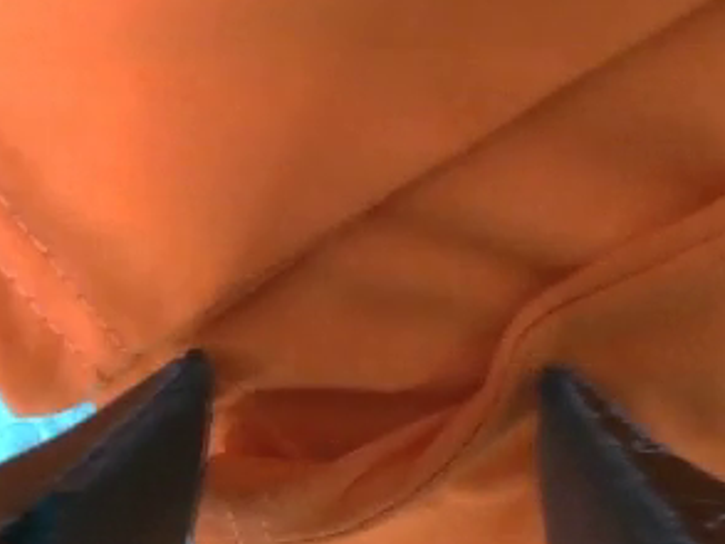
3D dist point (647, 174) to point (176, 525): 80 mm
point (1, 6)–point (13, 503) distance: 67 mm
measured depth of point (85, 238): 135 mm
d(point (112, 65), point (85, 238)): 24 mm
